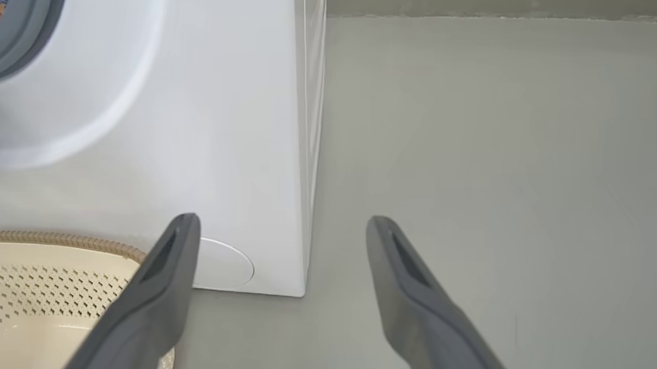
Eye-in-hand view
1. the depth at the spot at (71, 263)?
395 millimetres
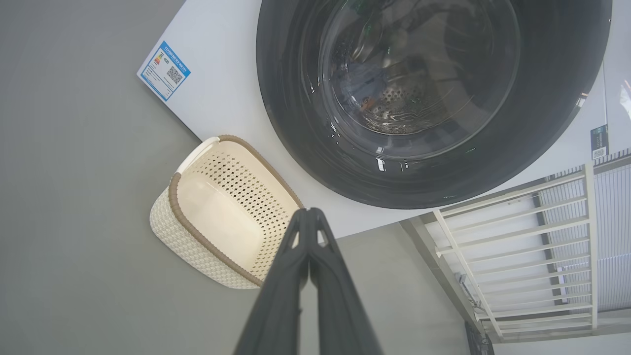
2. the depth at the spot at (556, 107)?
315 millimetres
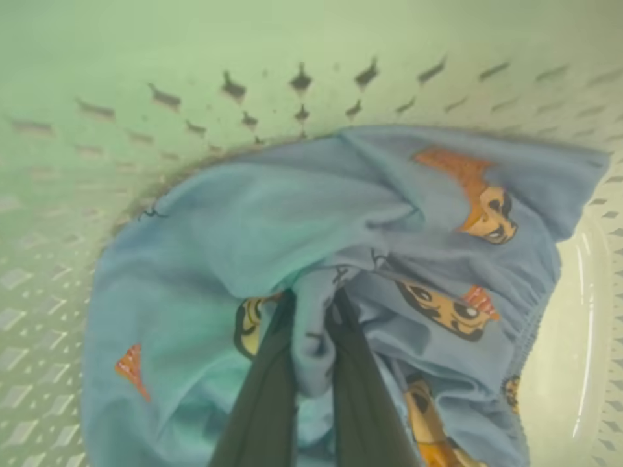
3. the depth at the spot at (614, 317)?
132 millimetres
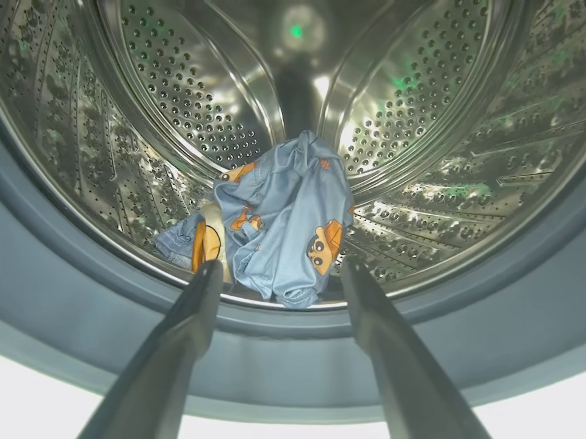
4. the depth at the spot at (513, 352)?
150 millimetres
